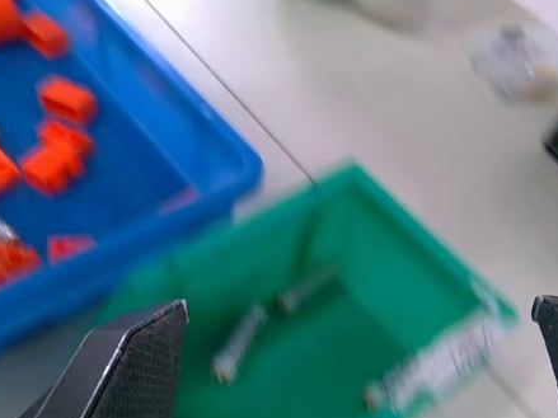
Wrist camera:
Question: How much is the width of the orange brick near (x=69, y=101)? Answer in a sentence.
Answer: The true width of the orange brick near (x=69, y=101) is 0.9 in.

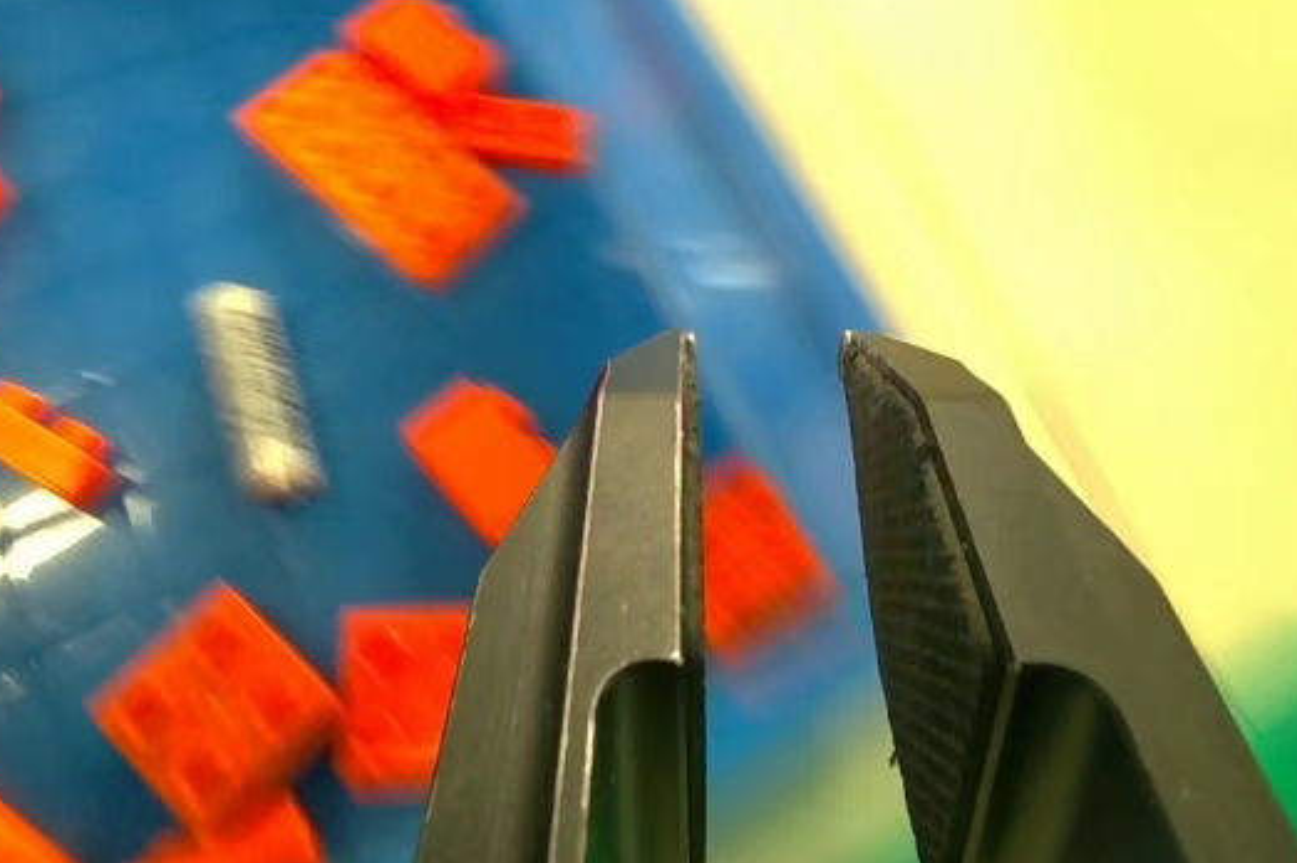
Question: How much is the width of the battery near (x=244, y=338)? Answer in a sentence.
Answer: The true width of the battery near (x=244, y=338) is 0.7 in.

